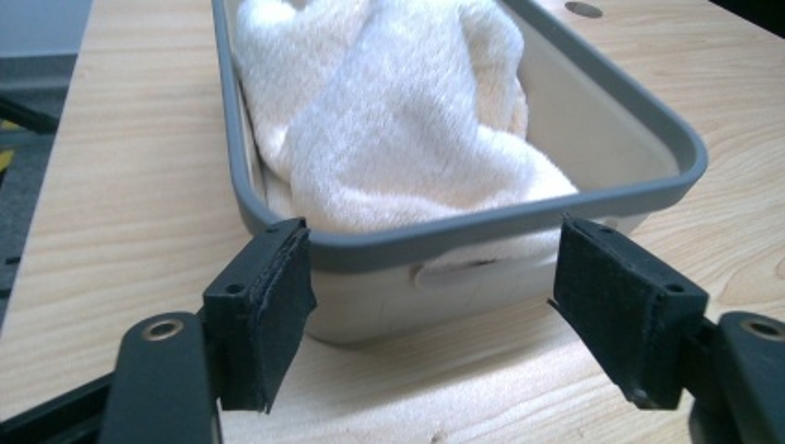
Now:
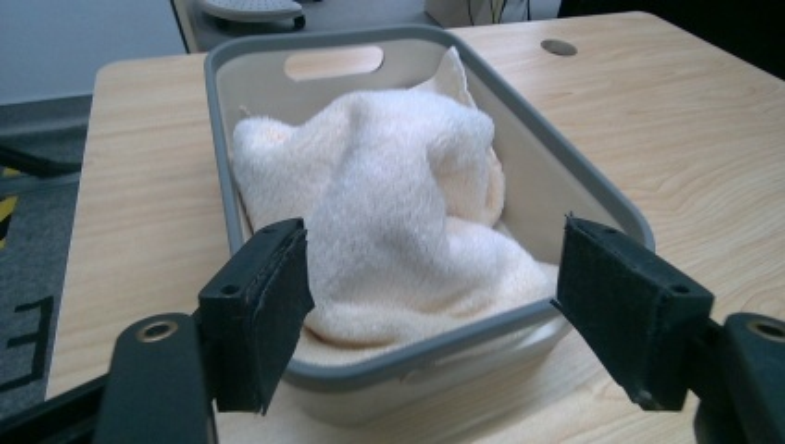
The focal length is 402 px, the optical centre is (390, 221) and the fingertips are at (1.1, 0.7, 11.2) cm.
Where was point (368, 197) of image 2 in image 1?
[389, 59]
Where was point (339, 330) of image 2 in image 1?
[346, 216]
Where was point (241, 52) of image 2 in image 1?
out of view
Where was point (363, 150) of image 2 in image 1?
[386, 12]
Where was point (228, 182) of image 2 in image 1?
[229, 67]
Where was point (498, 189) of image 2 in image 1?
[523, 119]
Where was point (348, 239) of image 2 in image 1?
[363, 107]
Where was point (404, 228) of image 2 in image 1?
[429, 95]
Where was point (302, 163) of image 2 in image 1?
[313, 40]
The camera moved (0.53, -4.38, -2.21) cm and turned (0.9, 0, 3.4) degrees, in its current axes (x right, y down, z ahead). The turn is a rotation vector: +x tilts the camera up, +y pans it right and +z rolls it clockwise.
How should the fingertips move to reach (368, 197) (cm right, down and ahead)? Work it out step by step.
Same point in image 1: (389, 59)
Lens distortion: small
With the camera's turn undone = (389, 59) rotated by (-0.9, 0, -3.4) degrees = (380, 67)
Disparity in y = 67 - 197 = -130 px
Pixels from centre = 67 - 221 = -154 px
Depth = (focal length * move down - pixels from centre * move ahead) / disparity = (402 * (-4.38) - (-154) * (-2.21)) / (-130) = (-1760.76 - 340.34) / (-130) = -2101.1 / (-130) = 16.2 cm
Right of the camera = (x - centre x) * depth / focal length = (368 - 390) * 16.2 / 402 = -0.9 cm
Down from the camera = (y - centre y) * depth / focal length = (197 - 221) * 16.2 / 402 = -1.0 cm
From the fingertips = (right, down, depth) - fingertips = (-0.9, -1.0, 16.2) - (1.1, 0.7, 11.2) = (-2.0, -1.7, 5.0) cm
Is that point where the fingertips would close? no
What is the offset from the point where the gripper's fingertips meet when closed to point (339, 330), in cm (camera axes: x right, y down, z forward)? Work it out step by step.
Same point in image 1: (346, 216)
Lens distortion: small
With the camera's turn undone = (346, 216) rotated by (-0.9, 0, -3.4) degrees = (346, 225)
Disparity in y = 225 - 330 = -105 px
Pixels from centre = 225 - 221 = 4 px
Depth = (focal length * move down - pixels from centre * move ahead) / disparity = (402 * (-4.38) - 4 * (-2.21)) / (-105) = (-1760.76 - (-8.84)) / (-105) = -1751.92 / (-105) = 16.7 cm
Right of the camera = (x - centre x) * depth / focal length = (339 - 390) * 16.7 / 402 = -2.1 cm
Down from the camera = (y - centre y) * depth / focal length = (330 - 221) * 16.7 / 402 = 4.5 cm
From the fingertips = (right, down, depth) - fingertips = (-2.1, 4.5, 16.7) - (1.1, 0.7, 11.2) = (-3.2, 3.8, 5.5) cm
Is that point where the fingertips would close? no
